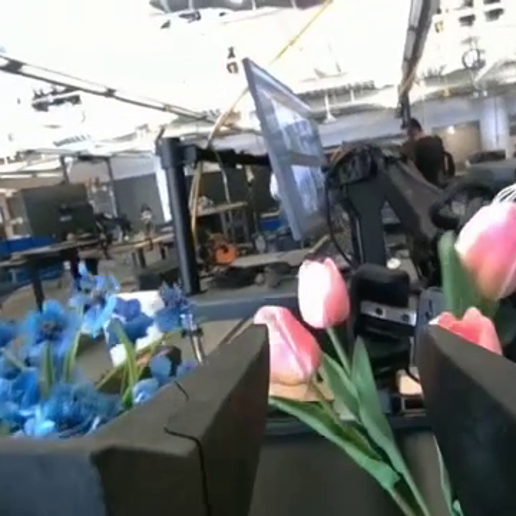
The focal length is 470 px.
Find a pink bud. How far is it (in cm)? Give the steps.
Location: (323, 288)
Edges: (323, 261), (323, 327)
Apparent size = 327 − 261 = 66 px
Real size ≈ 4.3 cm
Depth = focal length × real size ÷ apparent size = 470 × 4.3 ÷ 66 = 30.6 cm
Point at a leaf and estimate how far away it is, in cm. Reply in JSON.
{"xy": [307, 413], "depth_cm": 27.3}
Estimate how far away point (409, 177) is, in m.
0.529
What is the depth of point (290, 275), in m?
1.151
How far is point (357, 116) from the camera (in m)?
5.074
